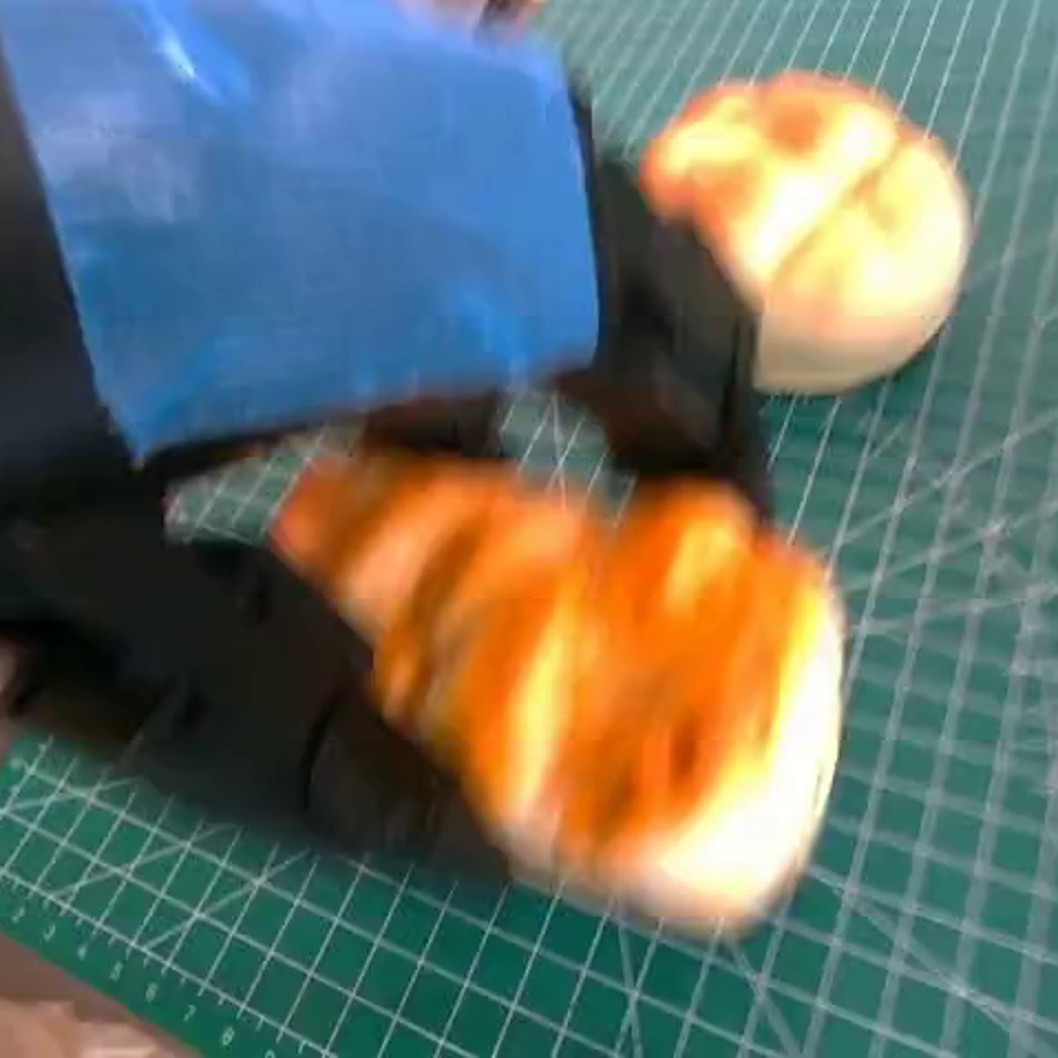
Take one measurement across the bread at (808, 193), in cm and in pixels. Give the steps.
Actual span ≈ 7.5 cm
Opposite edges: (742, 82), (907, 359)
Apparent span = √((907 - 742)² + (359 - 82)²) = 322 px
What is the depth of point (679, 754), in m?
0.11
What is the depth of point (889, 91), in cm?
26.1
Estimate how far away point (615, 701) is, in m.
0.11
